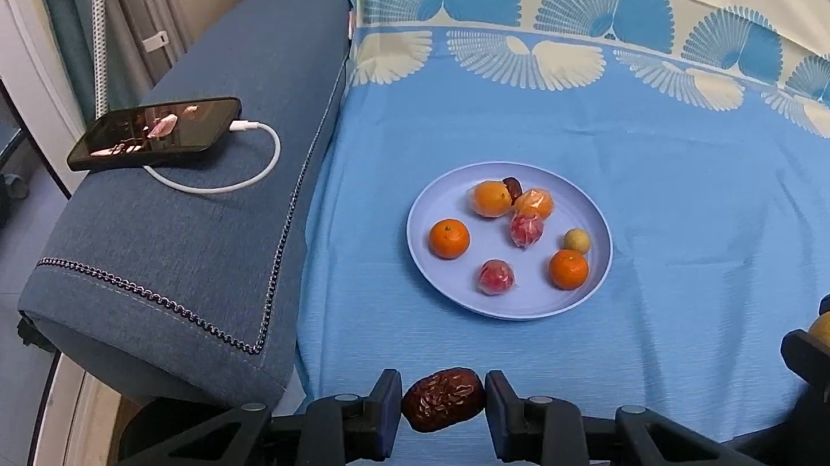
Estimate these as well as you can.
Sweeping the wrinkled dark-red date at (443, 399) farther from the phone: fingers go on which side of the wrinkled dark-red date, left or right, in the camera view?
left
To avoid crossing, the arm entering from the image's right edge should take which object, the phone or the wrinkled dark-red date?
the wrinkled dark-red date
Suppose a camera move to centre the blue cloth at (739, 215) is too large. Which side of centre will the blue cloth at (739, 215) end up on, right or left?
left
